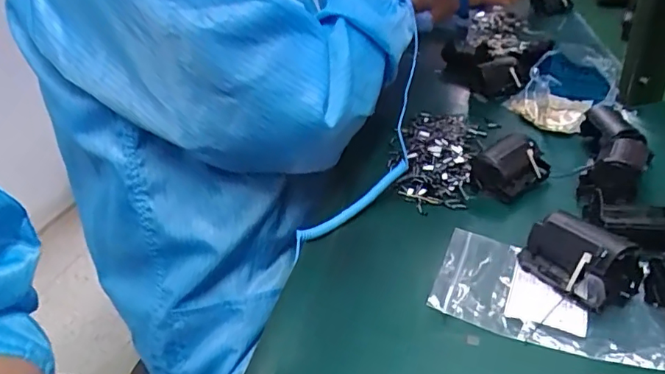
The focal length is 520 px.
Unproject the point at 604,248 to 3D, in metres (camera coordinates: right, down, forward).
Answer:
(0.180, 0.041, 0.343)

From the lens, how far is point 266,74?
16.09 inches

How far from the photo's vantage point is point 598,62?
597mm

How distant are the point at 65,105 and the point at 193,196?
0.461 feet

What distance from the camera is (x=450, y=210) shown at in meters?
0.468

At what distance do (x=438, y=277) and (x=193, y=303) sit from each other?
272 millimetres

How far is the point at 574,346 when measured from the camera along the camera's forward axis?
323 millimetres

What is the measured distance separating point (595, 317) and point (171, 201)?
0.370m

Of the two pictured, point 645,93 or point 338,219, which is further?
point 645,93

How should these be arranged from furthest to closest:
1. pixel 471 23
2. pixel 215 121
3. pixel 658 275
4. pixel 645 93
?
pixel 471 23
pixel 645 93
pixel 215 121
pixel 658 275

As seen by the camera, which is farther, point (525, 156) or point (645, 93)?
point (645, 93)

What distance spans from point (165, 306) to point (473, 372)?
32.9 cm

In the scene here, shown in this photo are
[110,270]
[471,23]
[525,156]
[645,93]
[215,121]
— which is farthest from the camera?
[471,23]

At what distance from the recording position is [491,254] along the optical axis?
40.4cm

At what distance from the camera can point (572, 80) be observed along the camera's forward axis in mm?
643

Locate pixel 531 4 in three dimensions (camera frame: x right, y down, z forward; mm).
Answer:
(407, -373, 1061)

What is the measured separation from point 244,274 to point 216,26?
0.259 metres

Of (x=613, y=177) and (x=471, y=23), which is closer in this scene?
(x=613, y=177)

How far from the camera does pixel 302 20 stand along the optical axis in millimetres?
420

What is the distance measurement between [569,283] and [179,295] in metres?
0.357

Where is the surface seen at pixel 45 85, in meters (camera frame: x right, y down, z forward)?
(-0.262, -0.092, 0.473)

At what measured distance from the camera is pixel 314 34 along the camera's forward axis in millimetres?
422

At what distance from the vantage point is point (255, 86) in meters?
0.410
